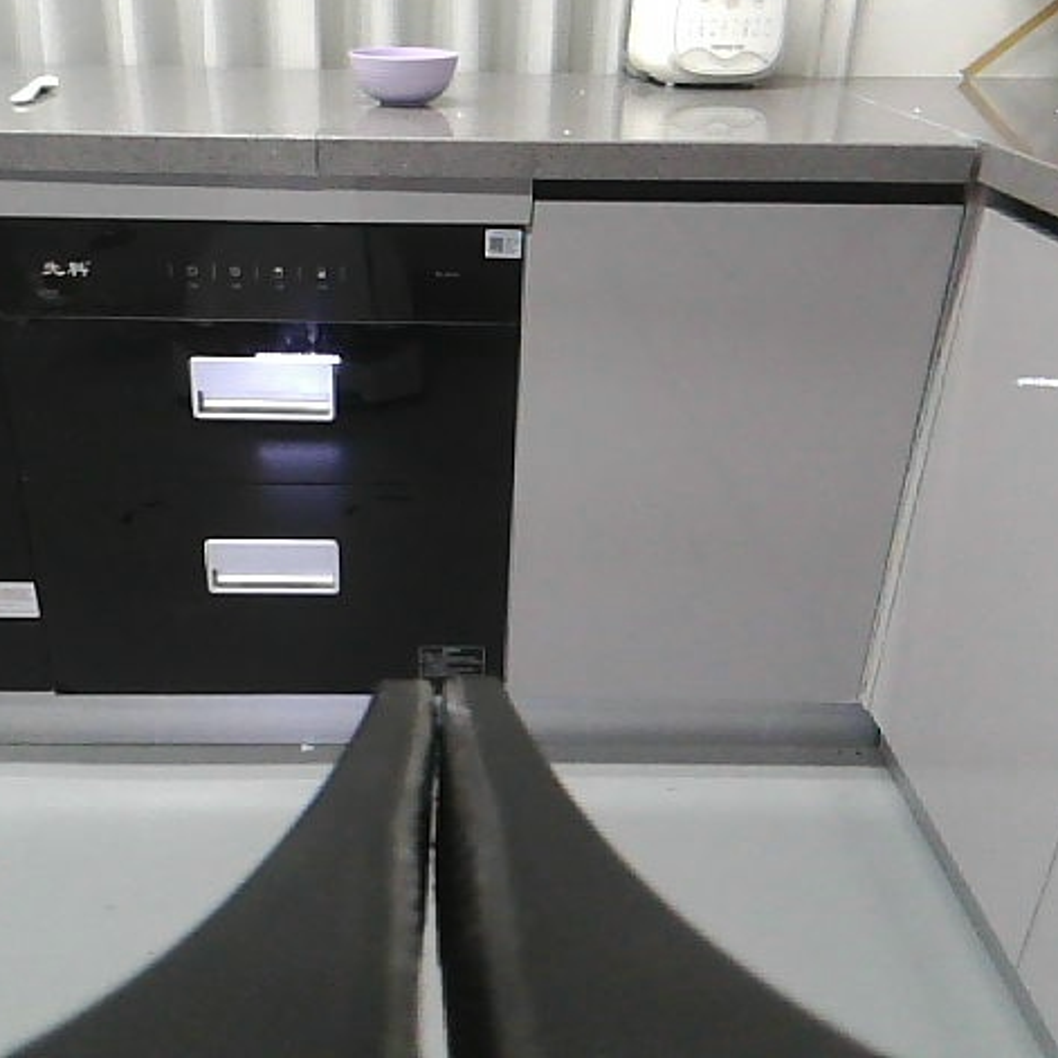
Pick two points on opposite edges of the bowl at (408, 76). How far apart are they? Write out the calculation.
Physical span: about 11.4 cm
Edge pixels: (356, 76), (452, 76)
Span in the image = 452 - 356 = 96 px
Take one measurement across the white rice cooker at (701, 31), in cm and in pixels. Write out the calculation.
Physical span: about 21.3 cm
Edge pixels: (630, 31), (782, 31)
Span in the image = 782 - 630 = 152 px
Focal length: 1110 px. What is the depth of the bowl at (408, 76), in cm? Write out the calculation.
Depth = focal length * physical span / span in the image = 1110 * 11.4 / 96 = 131.8 cm
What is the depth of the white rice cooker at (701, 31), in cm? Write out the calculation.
Depth = focal length * physical span / span in the image = 1110 * 21.3 / 152 = 155.5 cm
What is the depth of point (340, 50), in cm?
173.4
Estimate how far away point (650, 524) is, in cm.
135.5
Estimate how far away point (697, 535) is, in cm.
136.1
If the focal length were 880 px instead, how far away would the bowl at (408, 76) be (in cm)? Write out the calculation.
Depth = focal length * physical span / span in the image = 880 * 11.4 / 96 = 104.5 cm
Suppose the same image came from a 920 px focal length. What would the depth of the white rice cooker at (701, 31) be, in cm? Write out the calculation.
Depth = focal length * physical span / span in the image = 920 * 21.3 / 152 = 128.9 cm
